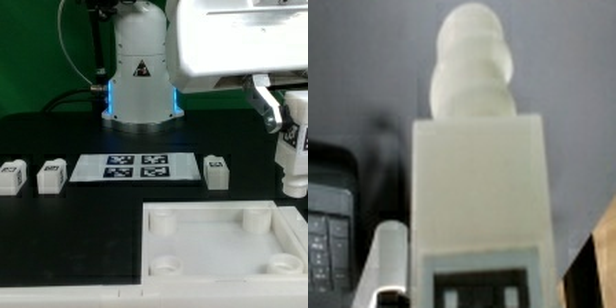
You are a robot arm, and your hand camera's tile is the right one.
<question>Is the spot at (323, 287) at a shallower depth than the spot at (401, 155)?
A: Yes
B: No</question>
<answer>B</answer>
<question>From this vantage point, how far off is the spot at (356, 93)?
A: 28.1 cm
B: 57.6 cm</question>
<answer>A</answer>
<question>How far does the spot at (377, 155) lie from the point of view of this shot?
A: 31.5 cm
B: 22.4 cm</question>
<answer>A</answer>
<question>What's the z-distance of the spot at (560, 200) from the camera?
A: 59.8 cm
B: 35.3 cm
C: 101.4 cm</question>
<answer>B</answer>
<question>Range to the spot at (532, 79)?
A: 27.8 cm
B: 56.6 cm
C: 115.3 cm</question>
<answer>A</answer>
